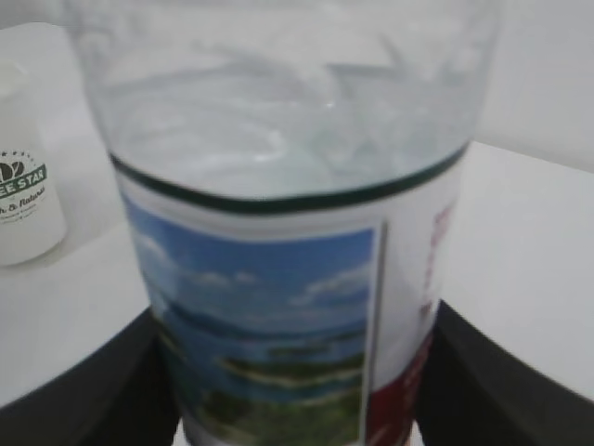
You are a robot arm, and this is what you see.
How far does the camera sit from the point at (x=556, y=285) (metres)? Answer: 0.307
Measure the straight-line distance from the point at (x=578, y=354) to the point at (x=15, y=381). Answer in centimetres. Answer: 32.0
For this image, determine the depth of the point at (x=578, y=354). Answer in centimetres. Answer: 26.3
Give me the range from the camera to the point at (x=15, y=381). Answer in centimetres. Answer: 25.8
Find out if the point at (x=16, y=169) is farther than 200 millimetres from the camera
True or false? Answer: True.
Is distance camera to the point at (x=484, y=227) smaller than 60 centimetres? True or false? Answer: True.
